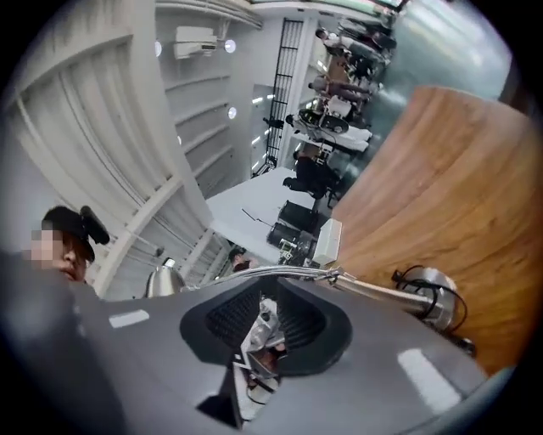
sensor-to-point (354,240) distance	1.7 ft
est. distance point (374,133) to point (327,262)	7.8 ft
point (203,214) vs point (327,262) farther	point (203,214)
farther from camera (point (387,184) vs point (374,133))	point (374,133)
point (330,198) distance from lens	9.3 ft
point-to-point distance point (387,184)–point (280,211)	11.0 ft
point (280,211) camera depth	12.3 ft
